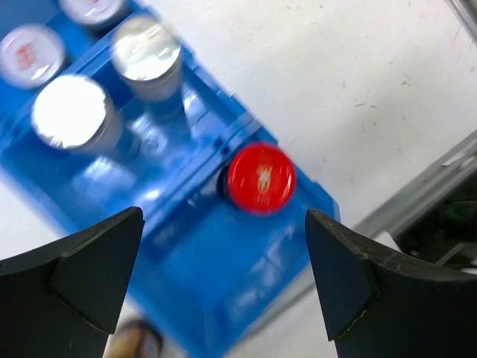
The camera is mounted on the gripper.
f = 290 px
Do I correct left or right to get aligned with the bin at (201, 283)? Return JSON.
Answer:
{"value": "left"}
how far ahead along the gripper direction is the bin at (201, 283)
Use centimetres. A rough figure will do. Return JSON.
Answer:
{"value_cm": 6}
